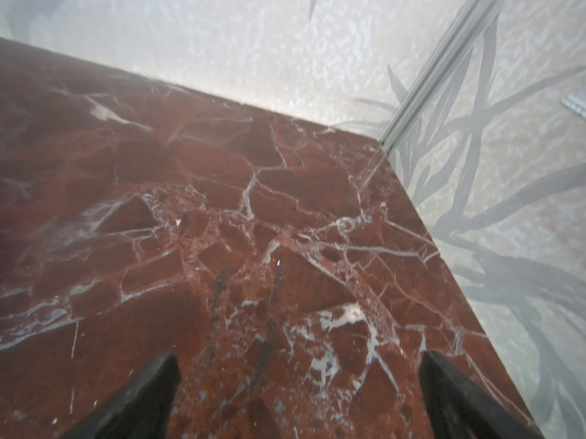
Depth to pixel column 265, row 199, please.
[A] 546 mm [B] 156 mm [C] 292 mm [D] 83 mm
[C] 292 mm
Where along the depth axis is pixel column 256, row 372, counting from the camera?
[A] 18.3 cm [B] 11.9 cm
[A] 18.3 cm
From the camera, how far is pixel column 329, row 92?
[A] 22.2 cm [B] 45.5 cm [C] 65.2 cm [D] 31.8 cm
[B] 45.5 cm
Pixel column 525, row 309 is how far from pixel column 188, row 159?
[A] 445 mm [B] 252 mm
[A] 445 mm
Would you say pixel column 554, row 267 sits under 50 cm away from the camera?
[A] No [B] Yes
[B] Yes
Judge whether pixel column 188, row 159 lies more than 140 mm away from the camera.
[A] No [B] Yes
[B] Yes
